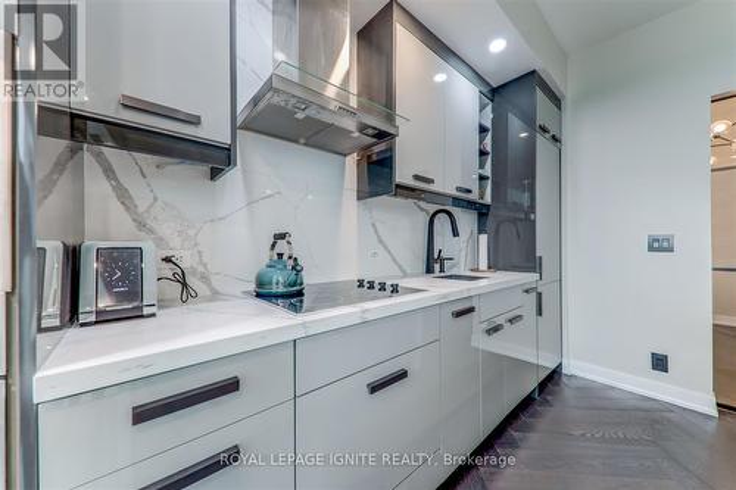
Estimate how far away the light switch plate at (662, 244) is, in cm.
222.1
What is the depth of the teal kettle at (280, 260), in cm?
117.9
